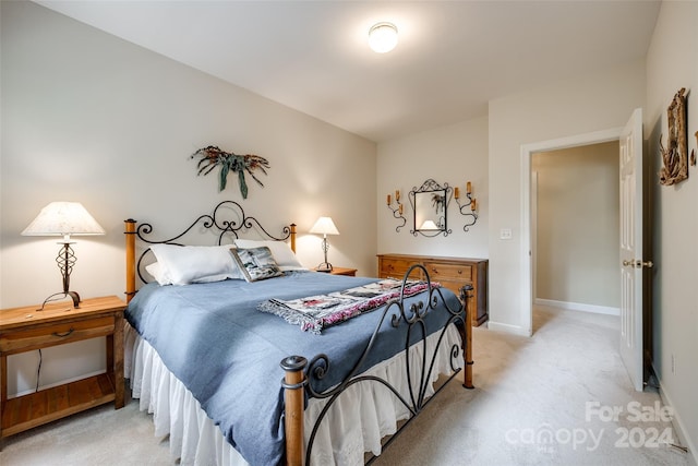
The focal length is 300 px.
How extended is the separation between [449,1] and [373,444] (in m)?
2.64

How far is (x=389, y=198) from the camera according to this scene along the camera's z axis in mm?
5008

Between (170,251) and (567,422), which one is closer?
(567,422)

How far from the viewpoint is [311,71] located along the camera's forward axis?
2.90 metres

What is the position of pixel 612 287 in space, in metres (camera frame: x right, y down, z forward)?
(3.55, 0.74, 4.07)

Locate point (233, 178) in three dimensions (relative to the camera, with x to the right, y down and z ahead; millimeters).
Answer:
(-1218, -577, 3193)

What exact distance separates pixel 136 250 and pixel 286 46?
2.12 metres

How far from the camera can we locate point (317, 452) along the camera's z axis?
1121mm

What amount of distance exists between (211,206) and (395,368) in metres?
2.37

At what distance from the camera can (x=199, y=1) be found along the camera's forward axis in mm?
2057

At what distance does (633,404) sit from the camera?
1.99 m

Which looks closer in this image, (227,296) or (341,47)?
(227,296)

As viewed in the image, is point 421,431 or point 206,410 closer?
point 206,410

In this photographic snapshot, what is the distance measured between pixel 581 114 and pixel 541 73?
22.5 inches

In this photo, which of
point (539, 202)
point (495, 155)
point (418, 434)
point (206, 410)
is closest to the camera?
point (206, 410)

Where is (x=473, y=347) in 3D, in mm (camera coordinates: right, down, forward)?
(1239, 1137, 2994)

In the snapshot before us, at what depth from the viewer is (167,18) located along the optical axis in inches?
87.6

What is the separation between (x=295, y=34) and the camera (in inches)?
93.0

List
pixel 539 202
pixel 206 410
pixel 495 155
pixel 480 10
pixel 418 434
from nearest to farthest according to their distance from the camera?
pixel 206 410 < pixel 418 434 < pixel 480 10 < pixel 495 155 < pixel 539 202

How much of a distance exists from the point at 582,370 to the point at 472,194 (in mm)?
2375

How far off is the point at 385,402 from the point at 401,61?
106 inches

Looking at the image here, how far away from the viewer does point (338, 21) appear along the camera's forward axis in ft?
7.25

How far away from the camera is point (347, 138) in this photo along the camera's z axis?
4.61 metres
